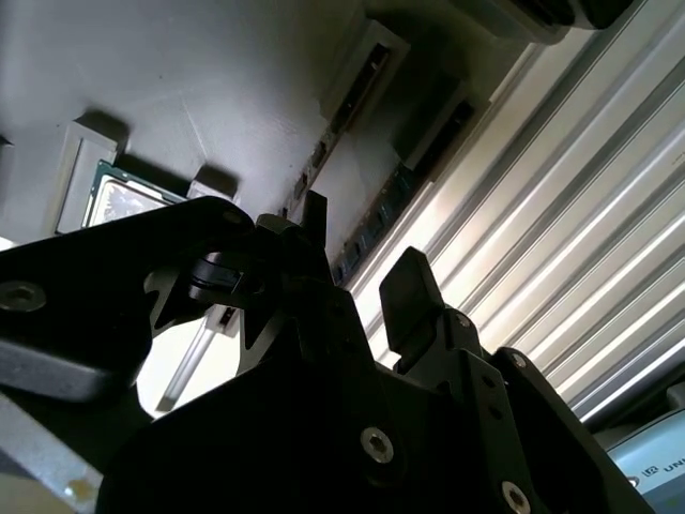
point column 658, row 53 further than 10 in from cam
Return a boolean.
false

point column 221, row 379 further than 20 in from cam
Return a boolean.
false

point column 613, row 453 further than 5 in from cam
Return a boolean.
true

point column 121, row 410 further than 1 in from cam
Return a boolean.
true

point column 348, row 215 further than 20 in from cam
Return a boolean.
false

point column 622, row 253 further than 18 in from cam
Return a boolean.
false

